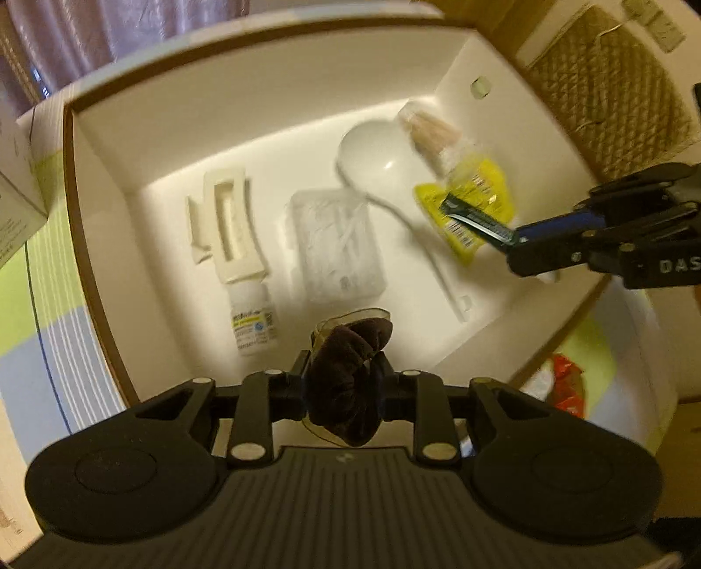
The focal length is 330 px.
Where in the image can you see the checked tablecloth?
[40, 263]

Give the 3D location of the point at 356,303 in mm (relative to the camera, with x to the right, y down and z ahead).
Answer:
(8, 20, 221)

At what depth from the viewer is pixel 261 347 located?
0.625ft

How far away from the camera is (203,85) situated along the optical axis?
0.163 metres

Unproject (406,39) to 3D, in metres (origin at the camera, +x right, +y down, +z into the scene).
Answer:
(0.050, -0.191, 0.208)

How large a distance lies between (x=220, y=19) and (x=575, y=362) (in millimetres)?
1470

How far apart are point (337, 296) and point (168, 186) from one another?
0.523 ft

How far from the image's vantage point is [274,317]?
0.682ft

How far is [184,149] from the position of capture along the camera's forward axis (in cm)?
20.9

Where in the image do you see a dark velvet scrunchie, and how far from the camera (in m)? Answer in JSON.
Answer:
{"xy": [346, 377], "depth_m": 0.121}

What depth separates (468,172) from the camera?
0.274 metres

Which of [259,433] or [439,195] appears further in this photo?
[439,195]

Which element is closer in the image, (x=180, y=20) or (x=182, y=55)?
(x=182, y=55)

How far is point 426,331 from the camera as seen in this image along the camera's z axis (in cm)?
24.3

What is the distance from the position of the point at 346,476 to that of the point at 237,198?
0.196 metres

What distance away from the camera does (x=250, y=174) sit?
24.3 cm

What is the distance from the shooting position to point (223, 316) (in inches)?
8.37

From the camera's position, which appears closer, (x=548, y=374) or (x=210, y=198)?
(x=210, y=198)

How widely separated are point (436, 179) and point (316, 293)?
0.161m
